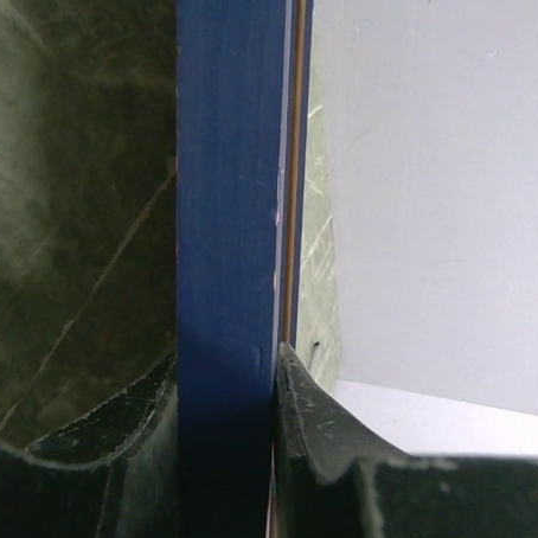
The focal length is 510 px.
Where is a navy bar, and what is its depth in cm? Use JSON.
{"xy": [231, 30], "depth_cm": 8.6}
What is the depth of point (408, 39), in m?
0.456
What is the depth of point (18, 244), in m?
0.175
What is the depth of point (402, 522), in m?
0.031
